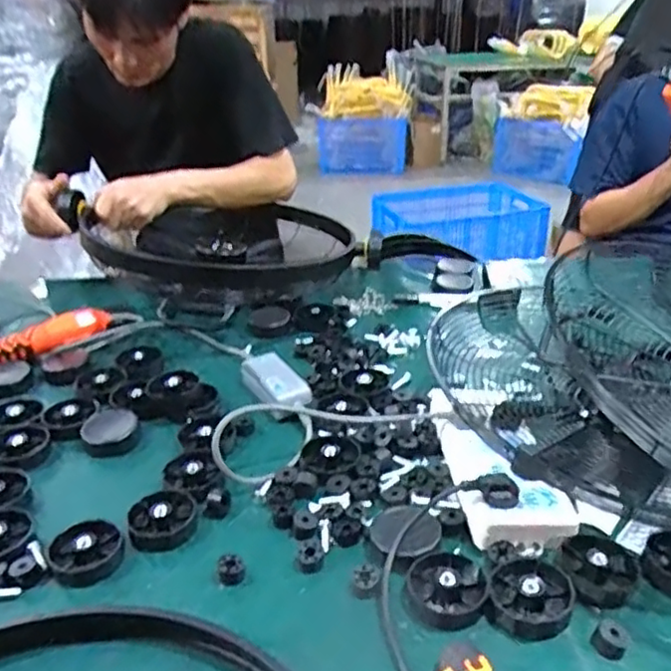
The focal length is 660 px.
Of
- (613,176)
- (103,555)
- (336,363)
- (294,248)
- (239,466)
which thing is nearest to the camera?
(103,555)

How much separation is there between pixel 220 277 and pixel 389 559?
20.81 inches

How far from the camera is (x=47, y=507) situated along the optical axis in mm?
683

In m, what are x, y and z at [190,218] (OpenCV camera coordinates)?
(-0.265, -0.214, 1.199)

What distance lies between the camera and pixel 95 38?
0.95m

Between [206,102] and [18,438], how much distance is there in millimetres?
820

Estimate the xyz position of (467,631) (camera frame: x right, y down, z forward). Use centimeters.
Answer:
(10.7, 24.1, 53.3)

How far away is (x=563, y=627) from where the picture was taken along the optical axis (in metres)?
0.53

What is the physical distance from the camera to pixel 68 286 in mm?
1168

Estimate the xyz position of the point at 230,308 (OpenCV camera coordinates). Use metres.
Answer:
(-0.157, -0.041, 0.978)

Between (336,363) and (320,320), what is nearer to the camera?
(336,363)

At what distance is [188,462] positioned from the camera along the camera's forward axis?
0.71 m

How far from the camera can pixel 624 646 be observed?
511mm

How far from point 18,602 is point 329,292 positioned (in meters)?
0.66

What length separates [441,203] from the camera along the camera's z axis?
2.79 meters

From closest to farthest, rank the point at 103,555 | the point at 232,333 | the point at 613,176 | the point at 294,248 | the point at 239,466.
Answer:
the point at 103,555, the point at 239,466, the point at 232,333, the point at 294,248, the point at 613,176

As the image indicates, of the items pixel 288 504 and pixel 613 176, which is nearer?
pixel 288 504

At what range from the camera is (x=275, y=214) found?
4.221 ft

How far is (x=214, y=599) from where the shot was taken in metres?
0.58

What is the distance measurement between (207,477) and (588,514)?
0.40 m

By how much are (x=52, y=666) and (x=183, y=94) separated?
39.68 inches

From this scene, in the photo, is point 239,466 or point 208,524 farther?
point 239,466

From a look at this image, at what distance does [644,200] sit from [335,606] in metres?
1.04
